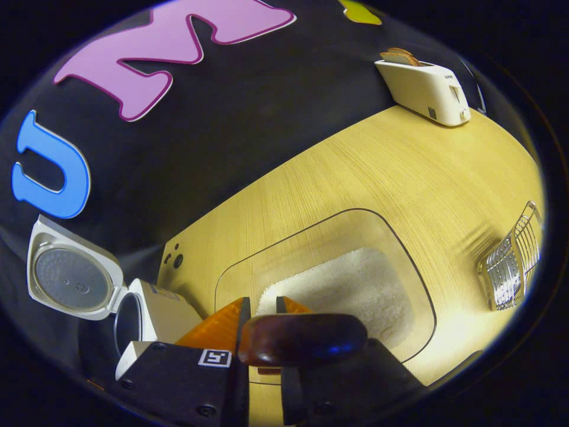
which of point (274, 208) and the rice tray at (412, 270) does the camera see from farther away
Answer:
point (274, 208)
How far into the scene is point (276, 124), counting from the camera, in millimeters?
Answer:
345mm
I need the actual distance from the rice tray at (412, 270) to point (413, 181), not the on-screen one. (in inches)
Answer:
6.5in
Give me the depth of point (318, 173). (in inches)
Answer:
15.6in
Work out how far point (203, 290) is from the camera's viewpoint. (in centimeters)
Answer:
36.4cm
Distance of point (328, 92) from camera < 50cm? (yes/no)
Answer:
yes
